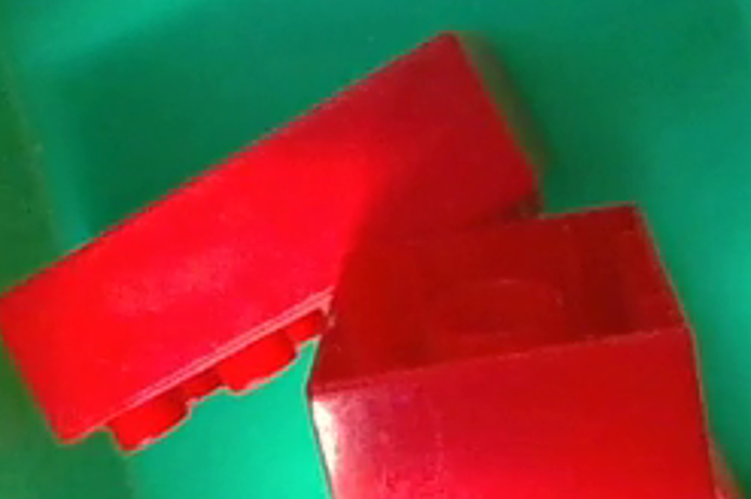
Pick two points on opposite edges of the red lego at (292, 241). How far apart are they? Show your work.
Actual span ≈ 6.4 cm
Edge pixels: (36, 394), (503, 116)
Span in pixels = √((503 - 36)² + (394 - 116)²) = 543 px
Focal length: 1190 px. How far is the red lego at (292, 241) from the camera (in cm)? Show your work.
Distance = focal length · actual span / span in pixels = 1190 · 6.4 / 543 = 14.0 cm
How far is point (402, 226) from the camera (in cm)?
13.0
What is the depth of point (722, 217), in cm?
15.1
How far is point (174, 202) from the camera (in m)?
0.136
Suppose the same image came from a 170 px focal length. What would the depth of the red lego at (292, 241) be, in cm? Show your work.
Distance = focal length · actual span / span in pixels = 170 · 6.4 / 543 = 2.0 cm
